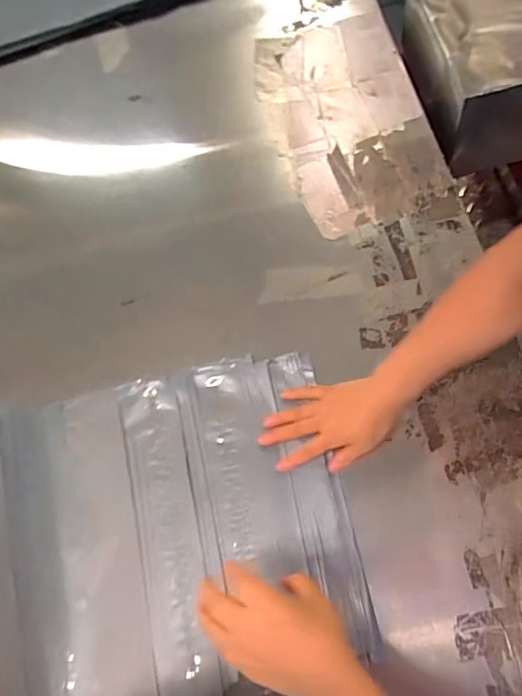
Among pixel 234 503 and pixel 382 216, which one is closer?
pixel 234 503

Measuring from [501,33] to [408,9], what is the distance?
174 mm

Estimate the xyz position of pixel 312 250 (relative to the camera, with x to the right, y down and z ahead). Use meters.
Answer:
(0.074, -0.124, 0.726)

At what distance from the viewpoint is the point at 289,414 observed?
61.0 cm

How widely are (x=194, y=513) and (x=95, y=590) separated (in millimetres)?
133

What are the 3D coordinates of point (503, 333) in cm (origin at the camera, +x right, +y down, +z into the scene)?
(22.4, -1.2, 46.0)

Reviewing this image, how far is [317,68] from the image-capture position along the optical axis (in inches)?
32.79

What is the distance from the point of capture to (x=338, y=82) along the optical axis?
0.829 m

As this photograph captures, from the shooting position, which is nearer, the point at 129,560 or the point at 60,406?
the point at 129,560

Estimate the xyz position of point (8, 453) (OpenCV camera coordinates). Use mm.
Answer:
(-275, 124, 604)

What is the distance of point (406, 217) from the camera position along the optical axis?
28.33 inches

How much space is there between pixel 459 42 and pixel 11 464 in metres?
0.766

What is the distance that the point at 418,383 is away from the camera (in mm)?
526

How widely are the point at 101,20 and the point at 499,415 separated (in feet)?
2.735

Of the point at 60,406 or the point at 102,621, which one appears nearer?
the point at 102,621

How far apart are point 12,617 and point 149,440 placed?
0.746 ft

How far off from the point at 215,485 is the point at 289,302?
0.840 ft

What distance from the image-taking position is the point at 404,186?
74.0cm

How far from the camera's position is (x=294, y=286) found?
698mm

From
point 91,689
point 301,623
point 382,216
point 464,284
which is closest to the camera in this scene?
point 301,623

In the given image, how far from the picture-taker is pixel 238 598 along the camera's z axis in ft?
1.285

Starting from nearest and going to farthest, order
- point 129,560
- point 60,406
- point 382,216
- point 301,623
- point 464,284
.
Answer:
point 301,623
point 464,284
point 129,560
point 60,406
point 382,216

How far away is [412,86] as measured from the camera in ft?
2.692
